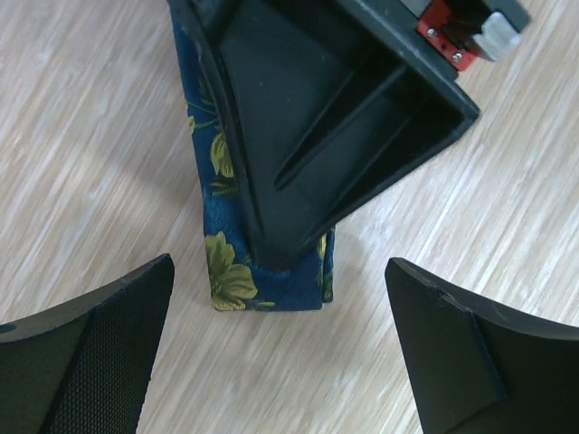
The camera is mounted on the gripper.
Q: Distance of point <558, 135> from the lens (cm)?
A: 17.9cm
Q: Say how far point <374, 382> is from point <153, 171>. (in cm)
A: 15.2cm
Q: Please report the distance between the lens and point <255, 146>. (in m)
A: 0.095m
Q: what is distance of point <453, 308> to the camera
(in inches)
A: 3.6in
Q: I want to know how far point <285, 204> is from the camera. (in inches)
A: 4.2in
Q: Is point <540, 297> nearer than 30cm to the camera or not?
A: Yes
